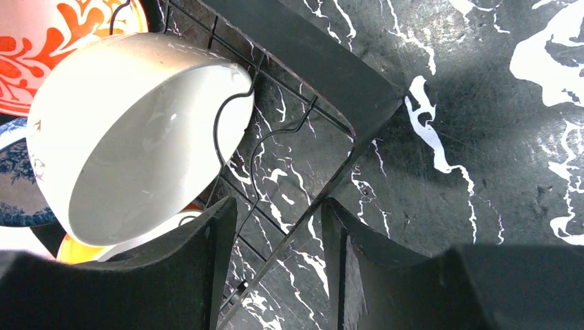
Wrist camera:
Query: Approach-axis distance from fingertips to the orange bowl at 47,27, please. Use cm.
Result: 13.3cm.
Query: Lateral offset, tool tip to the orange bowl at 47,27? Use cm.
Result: 16.6cm left.
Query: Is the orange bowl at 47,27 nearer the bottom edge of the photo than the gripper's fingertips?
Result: No.
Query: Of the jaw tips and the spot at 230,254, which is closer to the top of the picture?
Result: The jaw tips.
